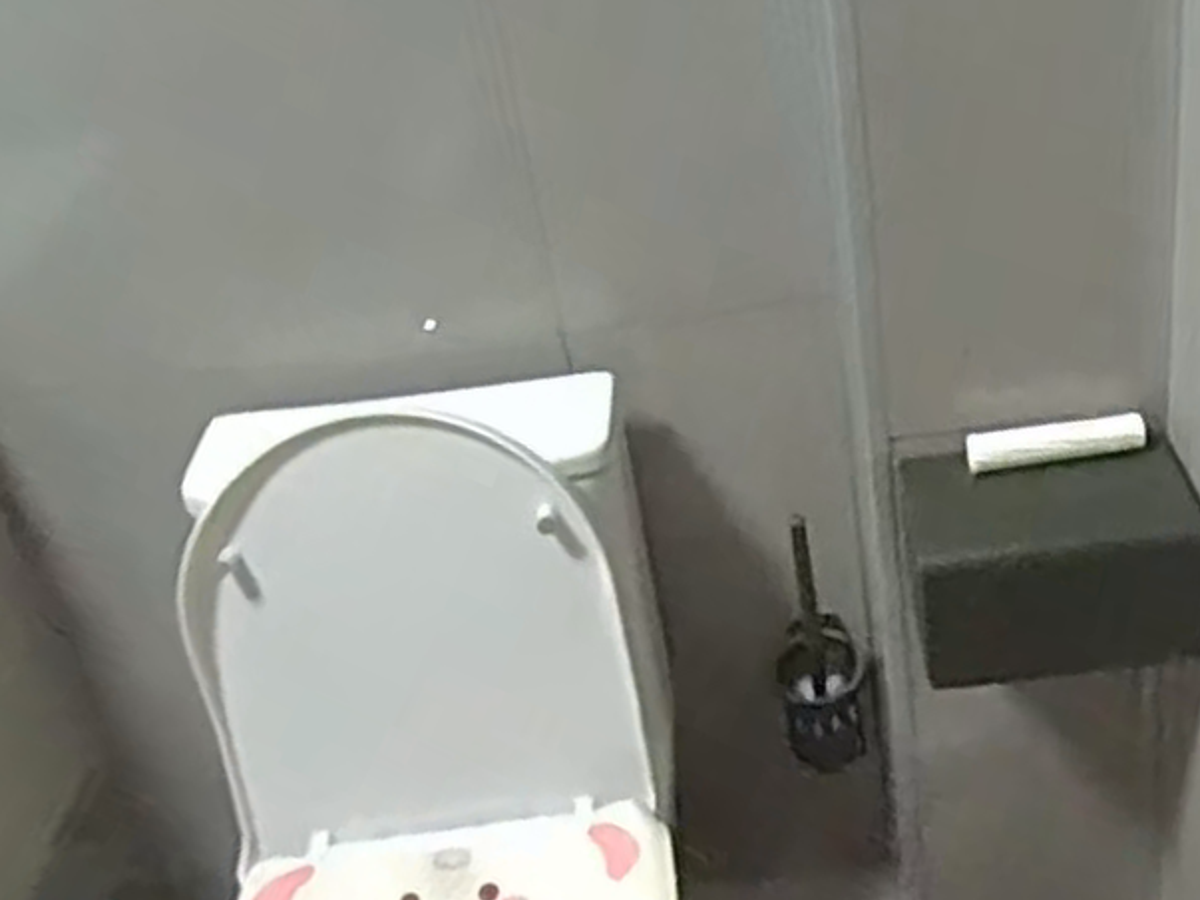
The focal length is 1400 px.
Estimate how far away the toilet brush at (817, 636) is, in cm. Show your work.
Edge pixels: (803, 519), (803, 766)
Actual span across the view ≈ 25.1 cm
Span in the image = 766 - 519 = 247 px
Depth = focal length × actual span / span in the image = 1400 × 25.1 / 247 = 142.3 cm
